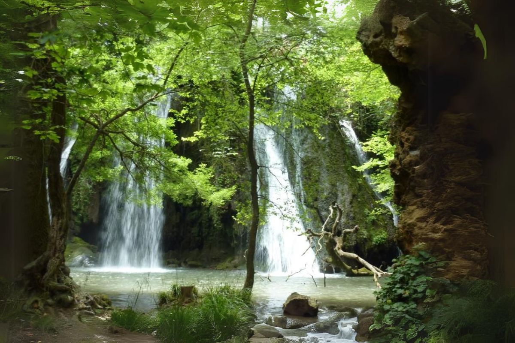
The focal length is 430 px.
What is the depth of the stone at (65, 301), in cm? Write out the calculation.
Edges: (55, 301), (75, 301)
Real span ≈ 35.9 cm
Apparent span = 75 − 55 = 20 px
Distance from the camera = focal length × real span ÷ apparent span = 430 × 35.9 ÷ 20 = 771.9 cm
